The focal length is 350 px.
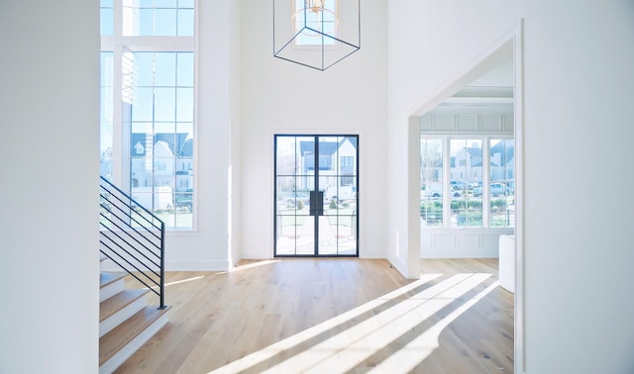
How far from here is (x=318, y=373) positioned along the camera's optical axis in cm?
247

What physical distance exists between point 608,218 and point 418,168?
11.2 ft

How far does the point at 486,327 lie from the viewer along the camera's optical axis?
3.30 meters

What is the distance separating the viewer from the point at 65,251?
1.86 meters

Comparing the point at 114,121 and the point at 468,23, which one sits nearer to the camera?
the point at 468,23

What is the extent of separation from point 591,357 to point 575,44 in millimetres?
1572

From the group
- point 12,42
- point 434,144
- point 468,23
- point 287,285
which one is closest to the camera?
point 12,42

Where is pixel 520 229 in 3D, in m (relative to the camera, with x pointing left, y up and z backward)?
(-1.32, -0.27, -2.23)

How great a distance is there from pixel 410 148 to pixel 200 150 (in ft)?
10.8

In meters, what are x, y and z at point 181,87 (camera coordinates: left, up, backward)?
(2.22, 1.64, -5.68)

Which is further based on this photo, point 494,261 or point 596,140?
point 494,261

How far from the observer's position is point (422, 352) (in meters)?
2.78

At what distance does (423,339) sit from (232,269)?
3.50 m

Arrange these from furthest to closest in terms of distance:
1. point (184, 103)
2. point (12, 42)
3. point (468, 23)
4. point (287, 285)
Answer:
point (184, 103) → point (287, 285) → point (468, 23) → point (12, 42)

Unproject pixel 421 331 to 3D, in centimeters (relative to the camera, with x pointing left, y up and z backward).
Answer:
(-96, -134, -318)

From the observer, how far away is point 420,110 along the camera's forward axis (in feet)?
15.2

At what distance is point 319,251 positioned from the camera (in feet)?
21.7

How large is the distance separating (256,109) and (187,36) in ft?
5.38

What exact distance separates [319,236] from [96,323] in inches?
185

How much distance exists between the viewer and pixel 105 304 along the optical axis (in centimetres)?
296

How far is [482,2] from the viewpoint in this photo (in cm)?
274

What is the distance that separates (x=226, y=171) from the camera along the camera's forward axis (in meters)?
5.58

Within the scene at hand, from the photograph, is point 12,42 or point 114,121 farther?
point 114,121
